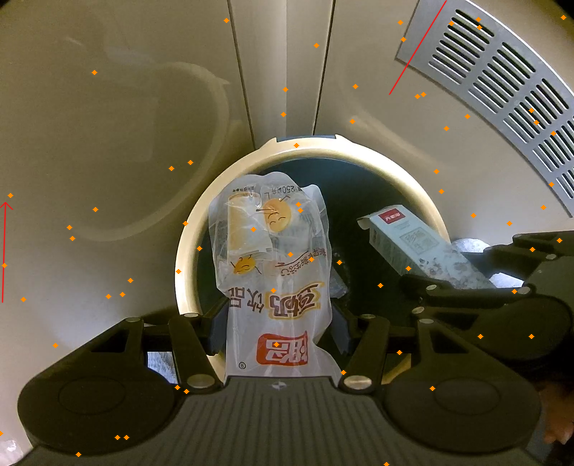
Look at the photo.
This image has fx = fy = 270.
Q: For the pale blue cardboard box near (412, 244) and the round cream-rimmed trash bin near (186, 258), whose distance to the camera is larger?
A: the round cream-rimmed trash bin
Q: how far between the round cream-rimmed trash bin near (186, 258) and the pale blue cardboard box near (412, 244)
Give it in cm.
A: 20.1 centimeters
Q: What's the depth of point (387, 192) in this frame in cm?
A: 27.8 centimeters
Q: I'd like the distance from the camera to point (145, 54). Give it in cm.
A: 10.8 centimeters
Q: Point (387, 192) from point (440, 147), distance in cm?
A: 8.1 centimeters
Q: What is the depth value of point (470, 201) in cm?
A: 24.1 centimeters
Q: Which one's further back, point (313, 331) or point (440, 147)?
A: point (440, 147)
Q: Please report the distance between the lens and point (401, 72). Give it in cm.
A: 17.4 centimeters
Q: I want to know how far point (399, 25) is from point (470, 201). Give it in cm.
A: 20.1 centimeters
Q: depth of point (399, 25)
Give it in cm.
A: 13.3 centimeters
